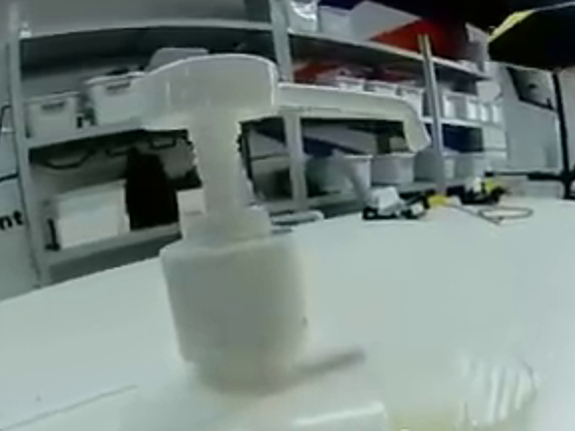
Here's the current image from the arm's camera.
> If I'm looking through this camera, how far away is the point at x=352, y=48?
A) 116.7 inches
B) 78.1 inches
A
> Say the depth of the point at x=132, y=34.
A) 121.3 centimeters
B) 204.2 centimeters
B
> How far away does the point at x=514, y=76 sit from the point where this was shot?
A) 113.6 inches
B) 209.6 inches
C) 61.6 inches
C
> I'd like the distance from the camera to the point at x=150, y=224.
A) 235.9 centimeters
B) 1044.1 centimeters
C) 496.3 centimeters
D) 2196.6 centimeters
A
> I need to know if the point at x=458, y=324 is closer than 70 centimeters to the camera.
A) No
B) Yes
B
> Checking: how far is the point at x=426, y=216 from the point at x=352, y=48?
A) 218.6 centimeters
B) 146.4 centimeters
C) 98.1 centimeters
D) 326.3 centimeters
A
